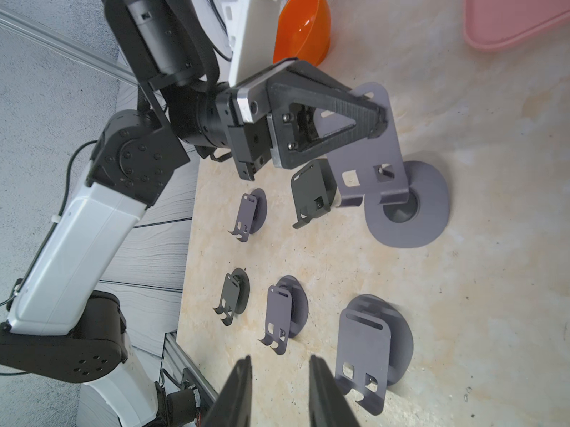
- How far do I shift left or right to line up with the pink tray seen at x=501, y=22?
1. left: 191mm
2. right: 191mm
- 2.
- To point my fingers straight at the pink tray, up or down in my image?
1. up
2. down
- 1.
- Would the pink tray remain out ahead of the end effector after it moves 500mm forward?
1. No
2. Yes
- 1.
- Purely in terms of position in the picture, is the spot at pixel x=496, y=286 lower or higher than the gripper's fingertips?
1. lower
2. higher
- 2.
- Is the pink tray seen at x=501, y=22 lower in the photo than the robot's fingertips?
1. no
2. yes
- 1.
